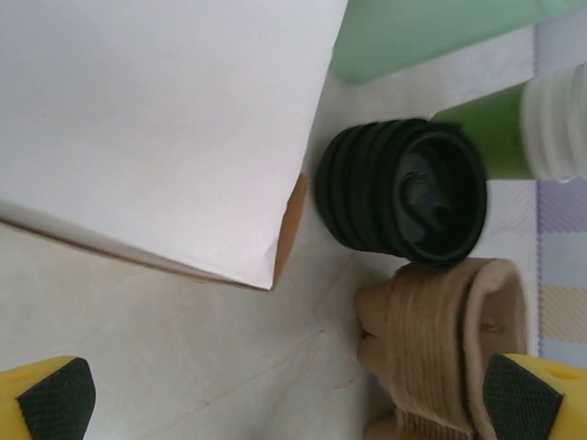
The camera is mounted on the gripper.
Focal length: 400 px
**is the spot at 165,84 further away than 72 mm from cam
Answer in JSON.**
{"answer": true}

**camera distance: the spot at 369,233 less than the spot at 8,275? Answer in JSON.**
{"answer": false}

**Is the spot at 172,286 at a shallower depth than the spot at 408,130? Answer in JSON.**
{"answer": true}

**Tell me how far into the scene the spot at 418,374 sits, measured from the camera. [mm] No need to be exact. Answer in JSON.**
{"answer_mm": 243}

